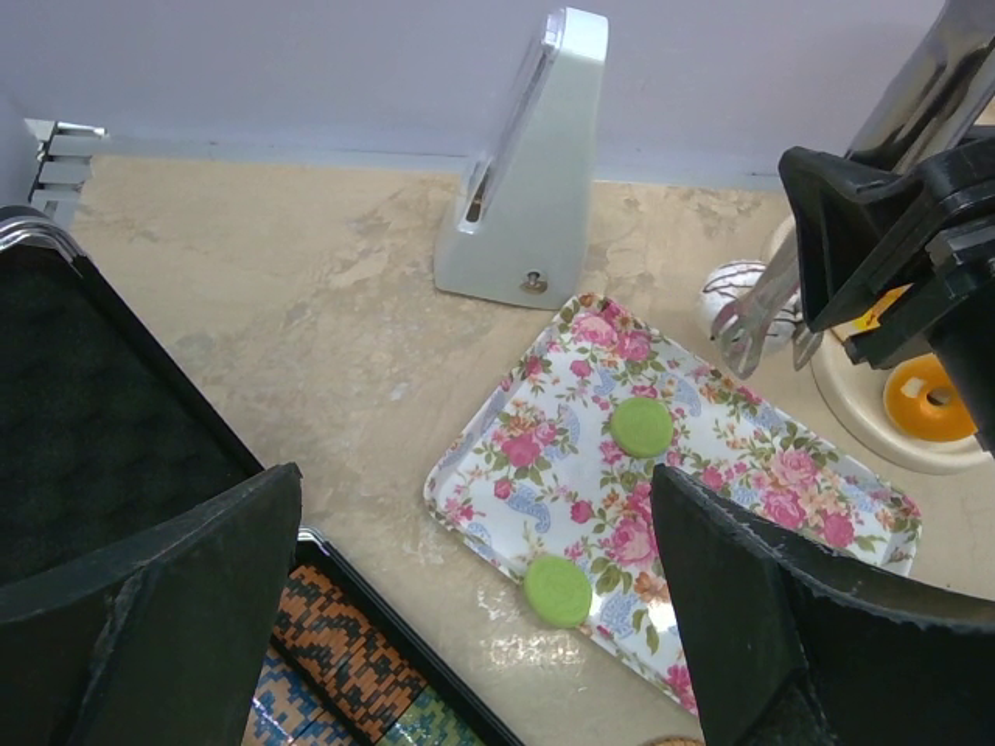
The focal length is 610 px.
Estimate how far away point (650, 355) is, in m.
0.46
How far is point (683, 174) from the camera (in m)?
0.56
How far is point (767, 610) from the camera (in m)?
0.09
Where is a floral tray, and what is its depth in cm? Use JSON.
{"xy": [534, 482], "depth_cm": 40.8}
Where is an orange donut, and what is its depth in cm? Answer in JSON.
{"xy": [924, 404], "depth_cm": 43.7}
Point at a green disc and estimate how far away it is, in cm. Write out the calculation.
Pixel: (557, 589)
Endpoints: (558, 557), (558, 627)
Span in the image = 627 - 557 = 70 px
True span ≈ 4.1 cm
Depth = focal length × true span / span in the image = 610 × 4.1 / 70 = 35.7 cm
